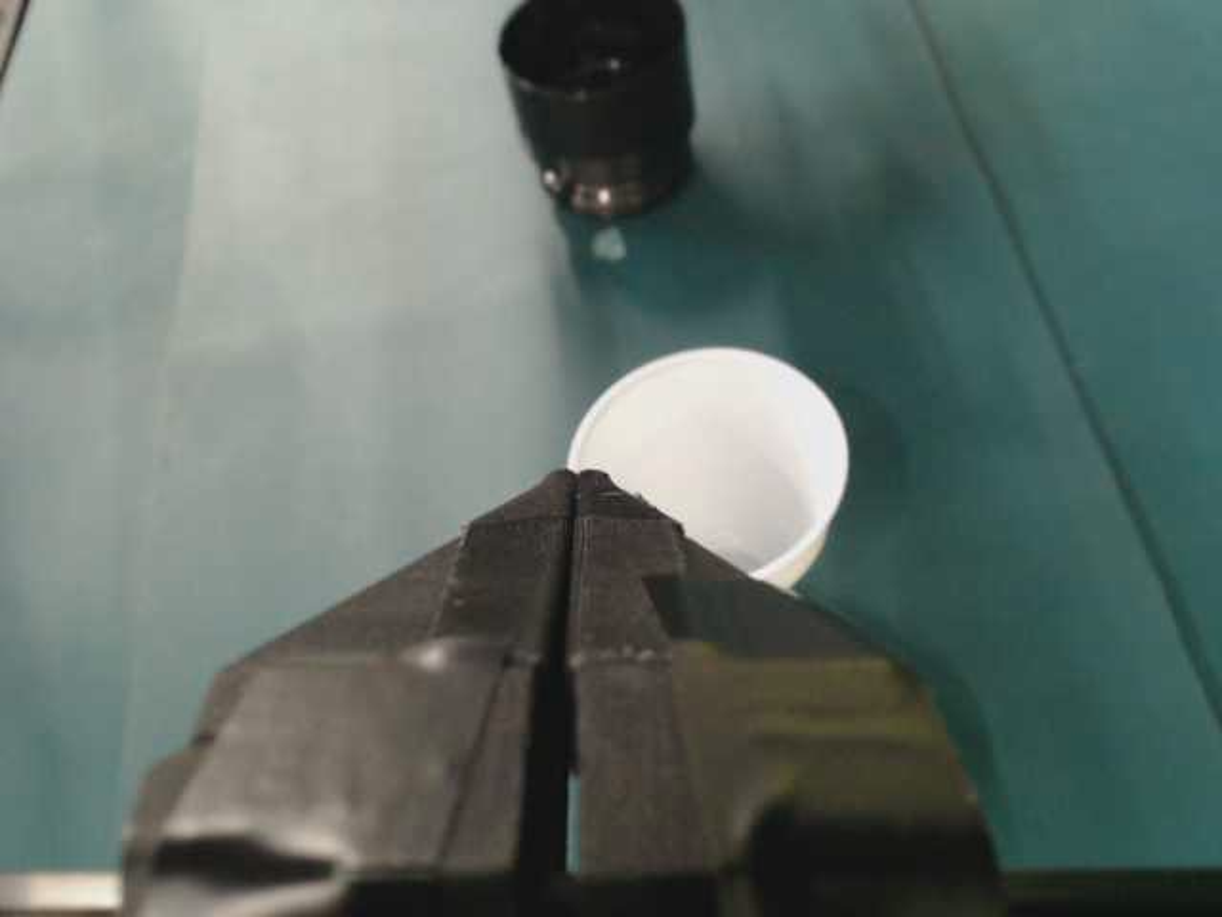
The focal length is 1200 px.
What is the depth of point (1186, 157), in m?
0.465
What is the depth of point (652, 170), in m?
0.474
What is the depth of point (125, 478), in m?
0.459
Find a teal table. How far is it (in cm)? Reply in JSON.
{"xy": [289, 383], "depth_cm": 47.3}
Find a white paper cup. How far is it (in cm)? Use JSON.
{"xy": [716, 461], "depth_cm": 37.9}
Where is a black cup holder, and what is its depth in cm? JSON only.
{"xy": [596, 98], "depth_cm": 43.5}
